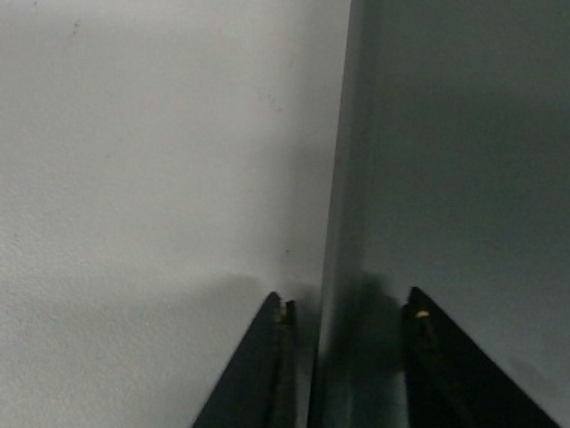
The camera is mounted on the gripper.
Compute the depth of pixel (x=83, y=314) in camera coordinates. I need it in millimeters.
I'd estimate 108 millimeters.
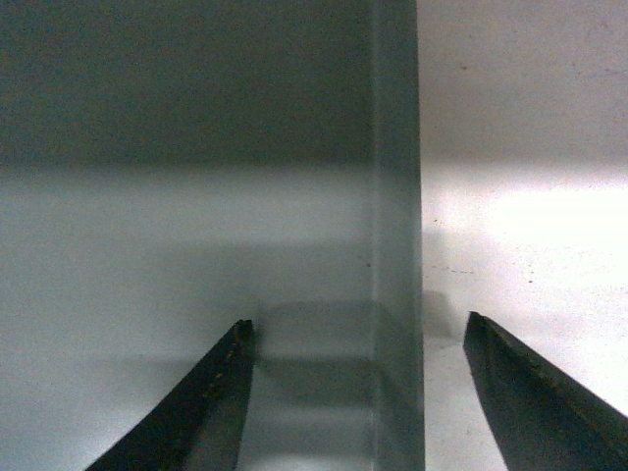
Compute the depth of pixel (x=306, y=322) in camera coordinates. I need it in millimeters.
I'd estimate 104 millimeters.
